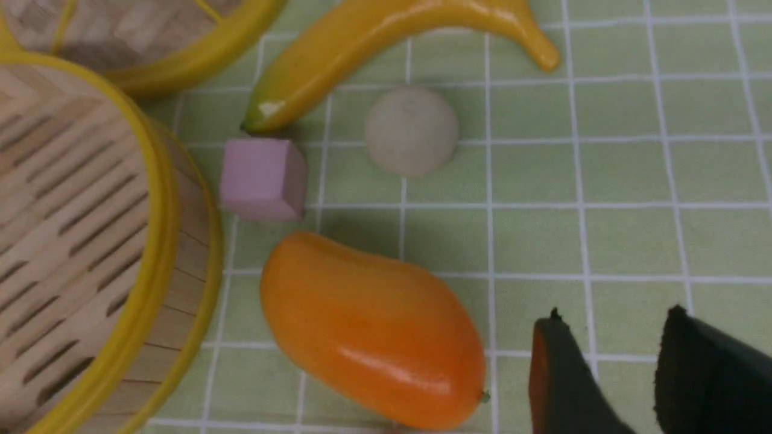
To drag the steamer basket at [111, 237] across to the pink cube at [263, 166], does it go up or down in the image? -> up
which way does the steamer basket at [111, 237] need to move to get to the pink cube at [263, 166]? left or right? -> right
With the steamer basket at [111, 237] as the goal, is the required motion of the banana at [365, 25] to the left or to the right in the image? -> left
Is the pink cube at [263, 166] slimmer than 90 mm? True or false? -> true
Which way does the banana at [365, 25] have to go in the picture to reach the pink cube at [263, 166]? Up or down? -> down
